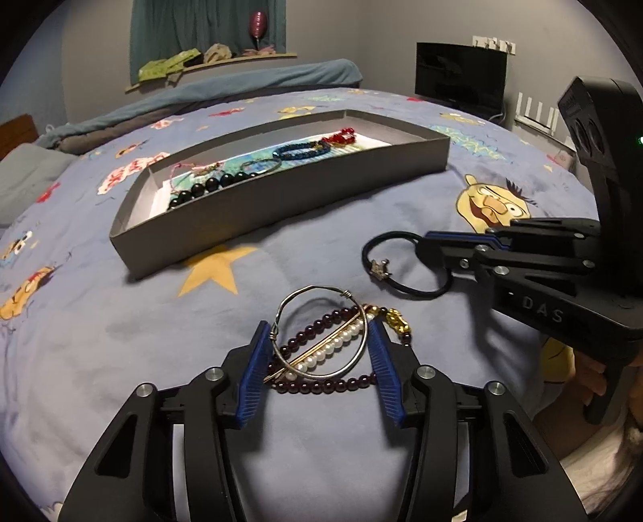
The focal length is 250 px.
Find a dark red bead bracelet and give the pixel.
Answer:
(322, 388)

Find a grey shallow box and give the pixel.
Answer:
(281, 193)

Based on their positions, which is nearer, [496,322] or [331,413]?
[331,413]

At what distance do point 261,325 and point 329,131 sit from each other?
1.017ft

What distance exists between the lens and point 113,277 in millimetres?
132

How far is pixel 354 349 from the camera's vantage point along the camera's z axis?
0.116 metres

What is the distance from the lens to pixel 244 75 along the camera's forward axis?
92.4 cm

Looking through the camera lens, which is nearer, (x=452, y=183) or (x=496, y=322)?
(x=496, y=322)

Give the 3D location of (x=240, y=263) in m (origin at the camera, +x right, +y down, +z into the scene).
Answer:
(-0.048, -0.001, 0.142)

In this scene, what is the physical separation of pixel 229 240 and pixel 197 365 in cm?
8.2

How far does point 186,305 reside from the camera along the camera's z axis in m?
0.121

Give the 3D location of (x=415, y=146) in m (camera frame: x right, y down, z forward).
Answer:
(0.078, -0.099, 0.178)

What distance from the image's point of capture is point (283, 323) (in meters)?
0.123

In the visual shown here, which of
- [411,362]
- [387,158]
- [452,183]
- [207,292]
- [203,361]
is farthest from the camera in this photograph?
[452,183]

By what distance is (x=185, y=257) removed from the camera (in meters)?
0.143

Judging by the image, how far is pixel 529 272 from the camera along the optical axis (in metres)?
0.078

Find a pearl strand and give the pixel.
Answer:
[334,347]

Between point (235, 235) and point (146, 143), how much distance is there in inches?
24.60

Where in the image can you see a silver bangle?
(322, 291)

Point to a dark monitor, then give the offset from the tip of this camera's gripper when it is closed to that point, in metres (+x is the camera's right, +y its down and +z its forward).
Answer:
(460, 76), offset (0.869, -1.209, 0.886)

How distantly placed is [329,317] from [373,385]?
42 millimetres

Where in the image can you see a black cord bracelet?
(402,289)

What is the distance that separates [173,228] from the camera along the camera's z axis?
127mm
